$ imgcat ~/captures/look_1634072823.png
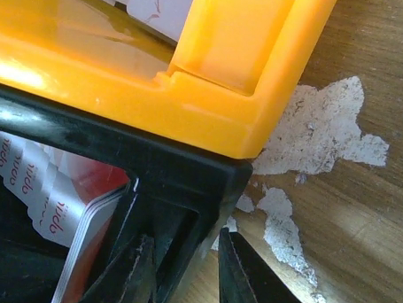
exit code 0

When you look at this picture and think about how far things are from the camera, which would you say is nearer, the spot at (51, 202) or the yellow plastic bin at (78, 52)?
yellow plastic bin at (78, 52)
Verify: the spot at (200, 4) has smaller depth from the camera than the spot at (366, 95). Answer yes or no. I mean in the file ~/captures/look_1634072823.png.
Yes.
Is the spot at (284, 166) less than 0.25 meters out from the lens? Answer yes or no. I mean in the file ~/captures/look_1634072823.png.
Yes.
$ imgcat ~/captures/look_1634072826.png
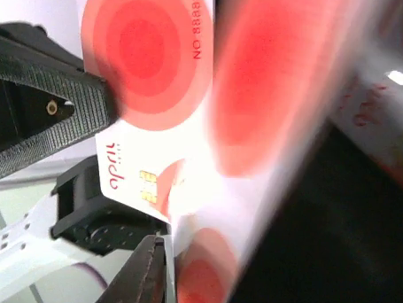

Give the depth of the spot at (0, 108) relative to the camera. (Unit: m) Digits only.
0.140
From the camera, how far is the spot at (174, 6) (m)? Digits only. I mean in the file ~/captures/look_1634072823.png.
0.113
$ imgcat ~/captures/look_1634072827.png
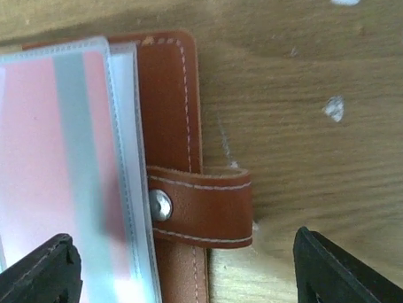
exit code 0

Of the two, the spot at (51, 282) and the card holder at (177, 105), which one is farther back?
card holder at (177, 105)
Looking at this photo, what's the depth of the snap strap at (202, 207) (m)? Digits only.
0.099
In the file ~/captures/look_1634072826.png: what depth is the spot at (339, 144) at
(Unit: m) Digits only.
0.145
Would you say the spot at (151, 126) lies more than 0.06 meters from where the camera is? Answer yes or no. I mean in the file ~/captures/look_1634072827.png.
Yes.
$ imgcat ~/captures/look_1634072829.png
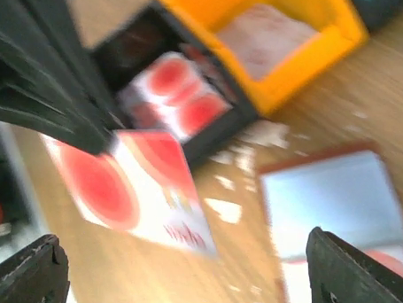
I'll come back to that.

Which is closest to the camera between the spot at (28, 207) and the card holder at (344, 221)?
card holder at (344, 221)
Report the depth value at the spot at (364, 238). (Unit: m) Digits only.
0.268
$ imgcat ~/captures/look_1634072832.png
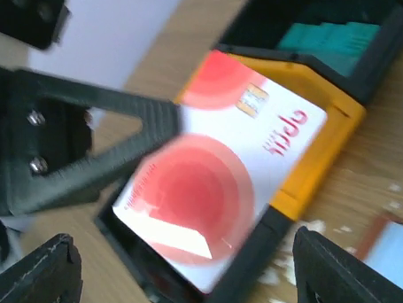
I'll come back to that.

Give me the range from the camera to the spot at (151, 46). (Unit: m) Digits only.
0.688
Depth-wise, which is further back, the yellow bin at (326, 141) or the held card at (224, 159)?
yellow bin
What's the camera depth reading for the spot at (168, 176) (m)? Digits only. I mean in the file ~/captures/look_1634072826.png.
0.121
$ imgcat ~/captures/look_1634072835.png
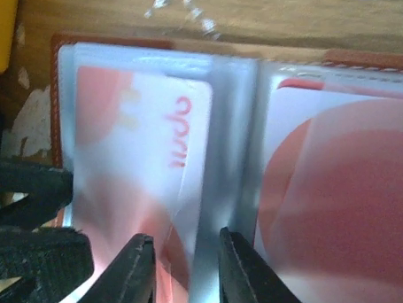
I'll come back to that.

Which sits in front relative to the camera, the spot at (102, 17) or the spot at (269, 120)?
spot at (269, 120)
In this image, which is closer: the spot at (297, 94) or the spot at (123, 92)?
spot at (297, 94)
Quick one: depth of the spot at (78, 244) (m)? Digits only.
0.093
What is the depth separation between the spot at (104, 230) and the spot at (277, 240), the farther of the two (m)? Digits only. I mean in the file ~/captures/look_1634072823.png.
0.022
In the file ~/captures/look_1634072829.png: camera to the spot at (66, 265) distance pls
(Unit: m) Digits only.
0.096
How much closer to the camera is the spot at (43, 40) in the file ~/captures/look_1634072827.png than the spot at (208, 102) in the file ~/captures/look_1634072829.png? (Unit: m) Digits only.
0.255
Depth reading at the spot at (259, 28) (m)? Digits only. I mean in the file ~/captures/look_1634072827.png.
0.100
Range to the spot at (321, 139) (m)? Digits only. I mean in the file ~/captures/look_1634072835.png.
0.076
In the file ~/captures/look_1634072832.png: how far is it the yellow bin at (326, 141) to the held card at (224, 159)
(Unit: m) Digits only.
0.196
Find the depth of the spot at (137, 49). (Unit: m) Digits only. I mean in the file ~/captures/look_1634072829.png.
0.403
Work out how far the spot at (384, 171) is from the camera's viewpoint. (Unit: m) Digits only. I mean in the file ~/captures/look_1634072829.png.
0.283
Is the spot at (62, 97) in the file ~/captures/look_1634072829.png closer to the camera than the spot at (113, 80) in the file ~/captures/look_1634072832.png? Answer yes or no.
Yes.
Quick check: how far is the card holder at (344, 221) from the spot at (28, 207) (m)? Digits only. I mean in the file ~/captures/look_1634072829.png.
0.351
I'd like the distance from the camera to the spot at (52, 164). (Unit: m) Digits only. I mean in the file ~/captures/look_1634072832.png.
0.152
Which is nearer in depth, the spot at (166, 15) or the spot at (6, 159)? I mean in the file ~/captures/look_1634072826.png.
spot at (166, 15)
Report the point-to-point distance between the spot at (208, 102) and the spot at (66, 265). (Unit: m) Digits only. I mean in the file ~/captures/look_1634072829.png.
0.290
